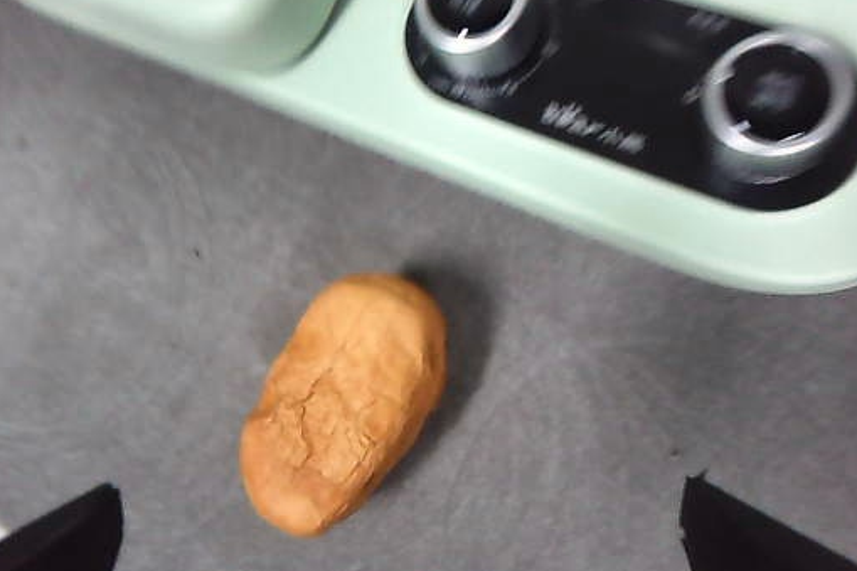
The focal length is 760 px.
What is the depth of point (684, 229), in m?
0.209
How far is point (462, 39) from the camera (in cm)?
21.6
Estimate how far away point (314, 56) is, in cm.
25.0
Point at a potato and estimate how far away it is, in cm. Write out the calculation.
Pixel: (356, 381)
Endpoints: (269, 522), (415, 286)
Apparent size = sqrt((415 - 269)**2 + (522 - 286)**2) = 278 px
True size ~ 9.0 cm
Depth = focal length * true size / apparent size = 760 * 9.0 / 278 = 24.6 cm
